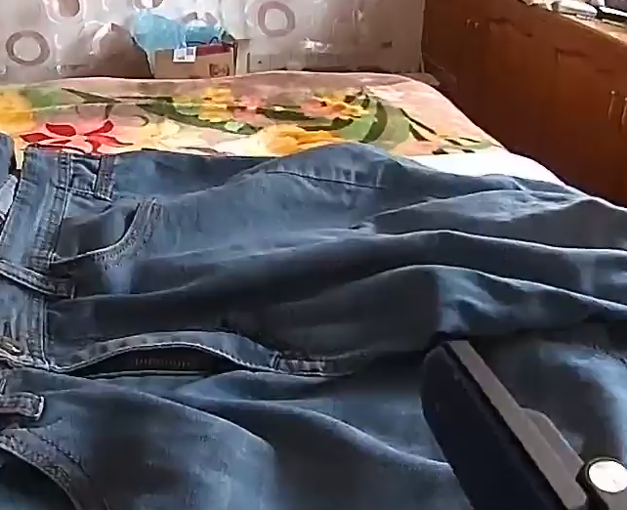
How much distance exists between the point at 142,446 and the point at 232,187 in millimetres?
235

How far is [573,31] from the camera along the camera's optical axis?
5.255 feet

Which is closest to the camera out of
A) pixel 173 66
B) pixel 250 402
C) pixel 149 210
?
pixel 250 402

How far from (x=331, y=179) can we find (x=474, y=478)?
15.32 inches

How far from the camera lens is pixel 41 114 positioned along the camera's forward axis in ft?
4.029

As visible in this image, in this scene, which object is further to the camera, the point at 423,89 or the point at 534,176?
the point at 423,89

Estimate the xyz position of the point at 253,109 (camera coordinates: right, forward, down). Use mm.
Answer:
(-136, 1386, -338)

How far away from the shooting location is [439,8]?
218.2cm

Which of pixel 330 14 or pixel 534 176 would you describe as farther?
pixel 330 14

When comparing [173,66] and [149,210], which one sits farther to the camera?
[173,66]

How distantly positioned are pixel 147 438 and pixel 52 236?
0.199 metres

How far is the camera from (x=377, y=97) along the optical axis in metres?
1.556

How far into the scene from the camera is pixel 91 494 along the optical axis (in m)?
0.238

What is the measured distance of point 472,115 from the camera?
2.108 m

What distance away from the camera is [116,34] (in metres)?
1.945

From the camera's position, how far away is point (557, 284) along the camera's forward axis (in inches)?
14.55

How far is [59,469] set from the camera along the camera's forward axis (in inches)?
9.41

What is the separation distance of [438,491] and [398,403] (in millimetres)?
63

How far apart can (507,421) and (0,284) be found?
1.057ft

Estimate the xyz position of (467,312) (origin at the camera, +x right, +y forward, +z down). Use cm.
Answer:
(8.9, 33.9, 3.3)

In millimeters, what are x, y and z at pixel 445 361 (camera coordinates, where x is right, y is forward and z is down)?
(25, 109, 20)

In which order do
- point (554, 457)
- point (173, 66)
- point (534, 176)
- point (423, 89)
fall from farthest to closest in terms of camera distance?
point (173, 66), point (423, 89), point (534, 176), point (554, 457)

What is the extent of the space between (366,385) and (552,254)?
0.152 m
